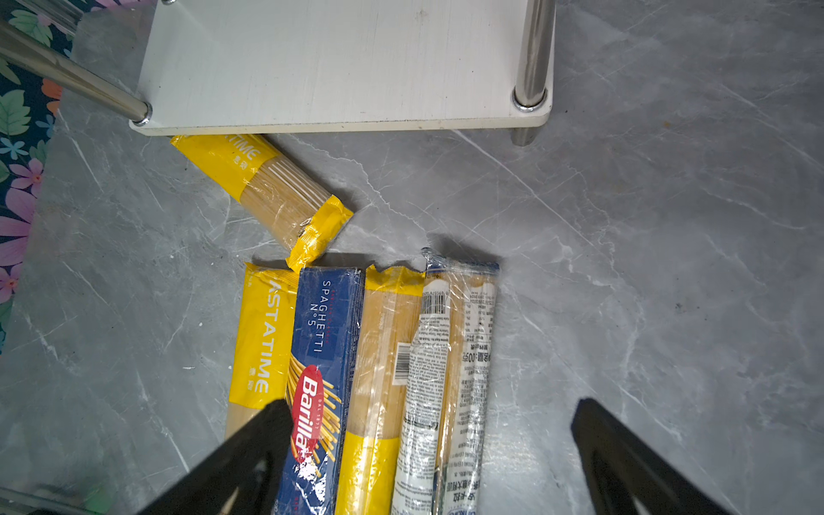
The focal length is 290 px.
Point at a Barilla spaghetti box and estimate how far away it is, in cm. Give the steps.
Pixel: (330, 288)
Edges: (286, 388), (349, 395)
Size in pixels = sqrt((349 - 286)^2 + (395 - 388)^2) = 63 px
Actual size: about 6.6 cm
Depth = focal length * actual size / size in pixels = 290 * 6.6 / 63 = 30.4 cm
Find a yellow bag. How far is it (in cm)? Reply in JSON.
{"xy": [301, 213], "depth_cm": 32.9}
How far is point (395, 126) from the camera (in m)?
0.292
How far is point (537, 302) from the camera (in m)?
0.295
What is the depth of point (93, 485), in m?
0.370
